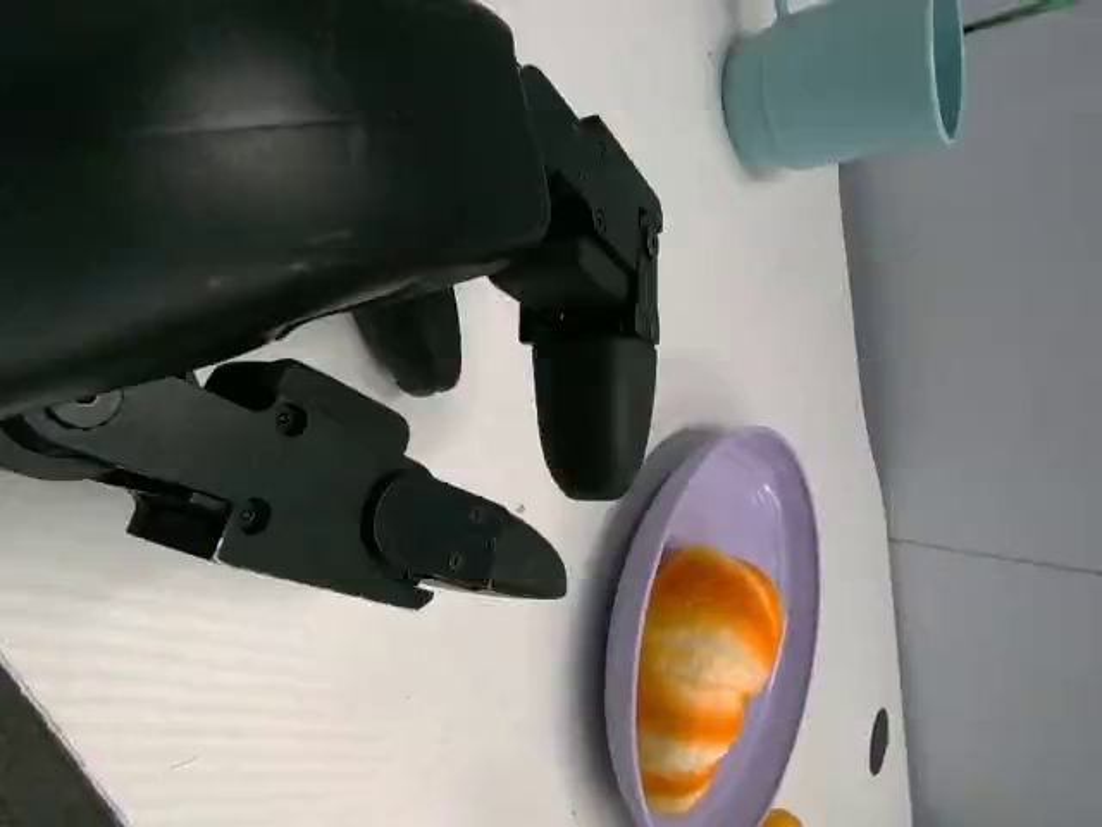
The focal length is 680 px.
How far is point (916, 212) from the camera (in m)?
0.456
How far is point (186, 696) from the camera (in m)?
0.149
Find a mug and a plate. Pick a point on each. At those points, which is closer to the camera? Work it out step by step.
Mug: at (842, 78), depth ≈ 27.5 cm
Plate: at (724, 502), depth ≈ 32.3 cm
Compare the depths: 27.5 < 32.3
Closer to the camera: mug
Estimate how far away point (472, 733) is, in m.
0.214
